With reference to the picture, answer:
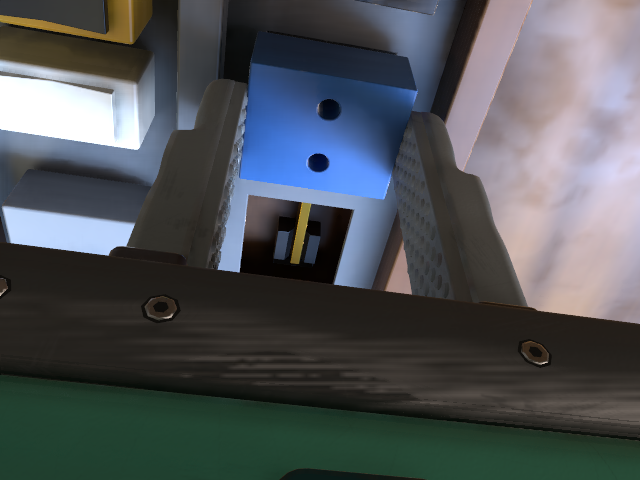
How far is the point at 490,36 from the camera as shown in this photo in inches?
6.01

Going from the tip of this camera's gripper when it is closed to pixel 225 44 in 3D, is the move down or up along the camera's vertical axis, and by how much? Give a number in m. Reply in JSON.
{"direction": "up", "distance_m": 0.026}

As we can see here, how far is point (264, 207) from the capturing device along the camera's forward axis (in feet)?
0.790

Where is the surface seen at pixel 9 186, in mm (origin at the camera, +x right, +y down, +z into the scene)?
(-111, -19, 202)

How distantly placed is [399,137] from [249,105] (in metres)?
0.042

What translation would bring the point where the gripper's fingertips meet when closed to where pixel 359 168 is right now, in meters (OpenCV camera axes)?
(0.010, 0.011, 0.002)

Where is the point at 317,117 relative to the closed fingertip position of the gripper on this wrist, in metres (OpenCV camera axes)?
(-0.002, -0.001, -0.008)

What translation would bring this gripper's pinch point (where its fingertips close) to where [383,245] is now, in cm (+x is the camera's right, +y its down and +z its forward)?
(2.4, 3.4, 5.8)

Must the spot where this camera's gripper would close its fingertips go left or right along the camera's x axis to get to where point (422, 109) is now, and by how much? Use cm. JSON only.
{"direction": "right", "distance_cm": 3.2}

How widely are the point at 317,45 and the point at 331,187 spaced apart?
40 mm

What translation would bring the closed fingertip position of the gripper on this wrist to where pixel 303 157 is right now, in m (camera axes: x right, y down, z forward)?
(-0.006, 0.009, 0.000)

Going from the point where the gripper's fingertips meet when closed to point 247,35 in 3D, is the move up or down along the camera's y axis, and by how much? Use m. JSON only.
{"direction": "up", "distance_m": 0.028}

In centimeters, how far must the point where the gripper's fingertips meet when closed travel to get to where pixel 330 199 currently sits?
4.7

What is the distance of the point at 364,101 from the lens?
15.0 centimetres

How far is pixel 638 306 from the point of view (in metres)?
0.295

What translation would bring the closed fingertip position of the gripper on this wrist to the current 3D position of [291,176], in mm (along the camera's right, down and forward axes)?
(-9, 13, 4)

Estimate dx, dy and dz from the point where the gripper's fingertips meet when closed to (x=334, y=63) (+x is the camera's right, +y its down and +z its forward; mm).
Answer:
(3, -15, -10)

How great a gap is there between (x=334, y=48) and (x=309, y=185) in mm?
39

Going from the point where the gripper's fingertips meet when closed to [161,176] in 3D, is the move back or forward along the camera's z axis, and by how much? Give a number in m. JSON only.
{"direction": "back", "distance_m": 0.047}

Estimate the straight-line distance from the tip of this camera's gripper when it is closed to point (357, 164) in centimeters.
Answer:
1.4
